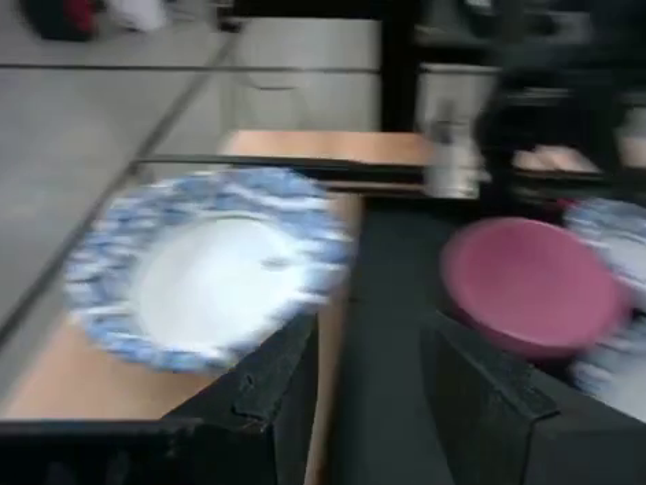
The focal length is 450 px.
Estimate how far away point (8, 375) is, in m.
1.42
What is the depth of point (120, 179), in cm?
209.9
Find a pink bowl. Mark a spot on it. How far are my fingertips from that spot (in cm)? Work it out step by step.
Where the fingertips would meet: at (371, 329), depth ≈ 11.0 cm
Pink bowl: at (538, 293), depth ≈ 42.0 cm
Ahead = object depth - fingertip depth = 42.0 - 11.0 = 31.0 cm
Right of the fingertips ≈ 18.7 cm
Down from the fingertips ≈ 2.0 cm
Straight-line distance = sqrt(ahead^2 + right^2 + down^2) = sqrt(31.0^2 + 18.7^2 + 2.0^2) = 36.3 cm
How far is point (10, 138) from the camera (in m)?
2.39
